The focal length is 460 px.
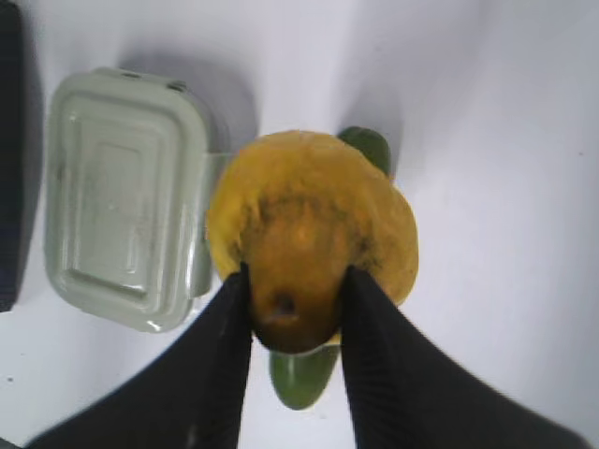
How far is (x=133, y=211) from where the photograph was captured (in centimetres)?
25.2

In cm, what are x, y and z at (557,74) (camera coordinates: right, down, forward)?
(13.0, -6.8, 23.6)

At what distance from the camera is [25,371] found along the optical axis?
15.27 inches

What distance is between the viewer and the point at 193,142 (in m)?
0.238

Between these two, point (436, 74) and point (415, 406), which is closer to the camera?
point (415, 406)

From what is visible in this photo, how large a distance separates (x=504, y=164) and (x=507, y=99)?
3.4cm

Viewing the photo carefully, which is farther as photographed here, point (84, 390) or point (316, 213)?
point (84, 390)

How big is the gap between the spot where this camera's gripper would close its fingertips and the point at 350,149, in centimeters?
5.0

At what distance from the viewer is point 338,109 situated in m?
0.273

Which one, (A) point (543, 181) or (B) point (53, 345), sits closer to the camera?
(A) point (543, 181)

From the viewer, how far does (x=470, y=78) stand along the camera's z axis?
249 mm

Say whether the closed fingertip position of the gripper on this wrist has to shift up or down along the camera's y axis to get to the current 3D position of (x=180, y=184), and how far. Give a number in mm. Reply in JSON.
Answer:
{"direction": "up", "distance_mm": 37}

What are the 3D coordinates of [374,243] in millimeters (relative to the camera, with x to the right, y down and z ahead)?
(20, 10, 127)

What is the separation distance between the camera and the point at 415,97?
0.259m

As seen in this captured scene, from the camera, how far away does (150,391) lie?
7.0 centimetres

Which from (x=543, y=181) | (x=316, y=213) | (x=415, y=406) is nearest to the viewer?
(x=415, y=406)

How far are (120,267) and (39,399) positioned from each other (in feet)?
0.706

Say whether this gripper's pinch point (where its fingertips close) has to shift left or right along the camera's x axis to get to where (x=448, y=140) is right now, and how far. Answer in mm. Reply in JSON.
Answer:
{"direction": "right", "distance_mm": 84}

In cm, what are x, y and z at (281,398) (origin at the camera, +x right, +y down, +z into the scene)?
(-1.3, 11.8, 28.4)

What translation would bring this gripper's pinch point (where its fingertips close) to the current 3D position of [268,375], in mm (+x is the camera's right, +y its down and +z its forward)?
(-22, 90, 197)

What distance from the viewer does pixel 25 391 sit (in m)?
0.392

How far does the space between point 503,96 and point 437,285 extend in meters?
0.112

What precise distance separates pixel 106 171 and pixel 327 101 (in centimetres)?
13.1

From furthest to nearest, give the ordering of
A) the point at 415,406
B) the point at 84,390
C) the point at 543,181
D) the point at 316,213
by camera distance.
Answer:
the point at 84,390 > the point at 543,181 > the point at 316,213 > the point at 415,406

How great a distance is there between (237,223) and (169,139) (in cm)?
12.9

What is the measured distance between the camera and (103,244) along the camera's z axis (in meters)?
0.261
